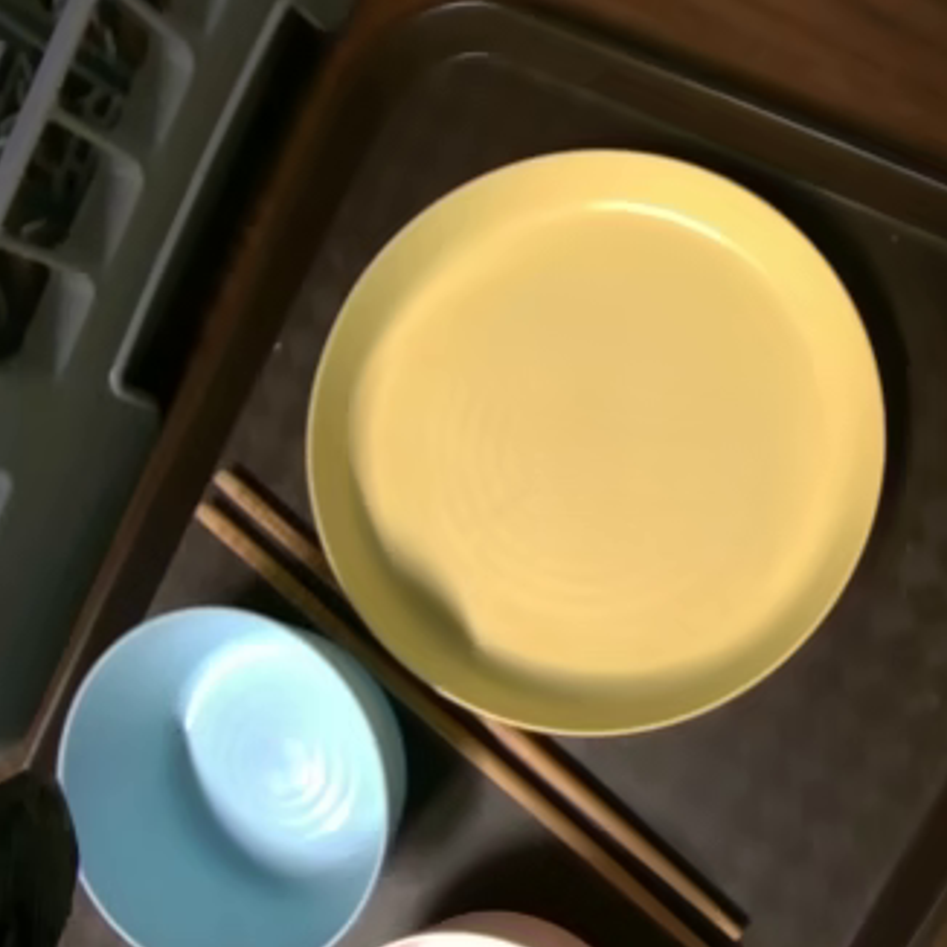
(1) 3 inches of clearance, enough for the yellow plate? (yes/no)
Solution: No.
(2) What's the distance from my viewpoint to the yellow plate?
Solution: 12.5 inches.
